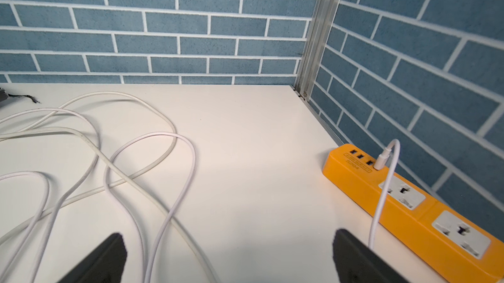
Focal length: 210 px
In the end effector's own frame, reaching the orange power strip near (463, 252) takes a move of 20.6 centimetres right, 9.2 centimetres down and 5.6 centimetres forward.
